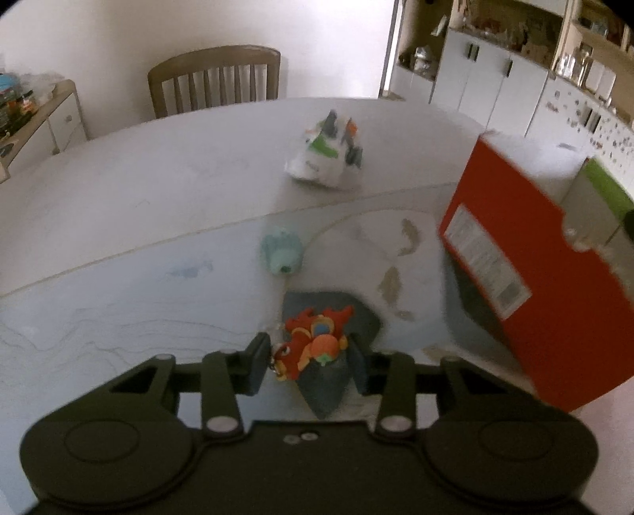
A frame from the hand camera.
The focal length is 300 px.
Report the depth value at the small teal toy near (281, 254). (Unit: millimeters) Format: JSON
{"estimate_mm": 203}
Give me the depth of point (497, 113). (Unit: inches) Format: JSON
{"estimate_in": 61.7}
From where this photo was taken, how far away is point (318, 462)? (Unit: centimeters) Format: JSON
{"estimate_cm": 5.0}
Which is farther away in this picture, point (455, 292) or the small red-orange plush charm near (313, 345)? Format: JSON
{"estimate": "point (455, 292)"}
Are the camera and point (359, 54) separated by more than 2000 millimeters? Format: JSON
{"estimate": false}
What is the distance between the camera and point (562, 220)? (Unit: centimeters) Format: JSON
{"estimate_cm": 13.1}
